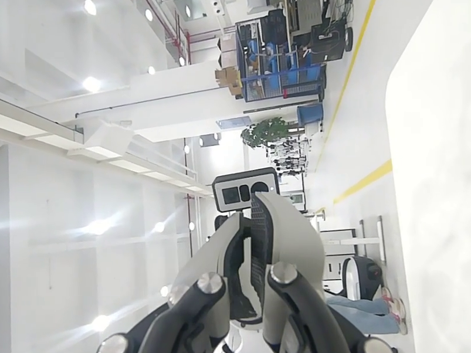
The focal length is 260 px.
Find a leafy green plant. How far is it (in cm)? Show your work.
Pixel: (268, 130)
Edge pixels: (242, 141), (287, 123)
Size in the image = √((287 − 242)² + (141 − 123)²) = 48 px
Real size ≈ 114.3 cm
Depth = focal length × real size / size in the image = 260 × 114.3 / 48 = 619.1 cm
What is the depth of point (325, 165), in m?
5.44
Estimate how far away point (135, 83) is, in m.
5.60
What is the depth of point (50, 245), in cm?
414.7
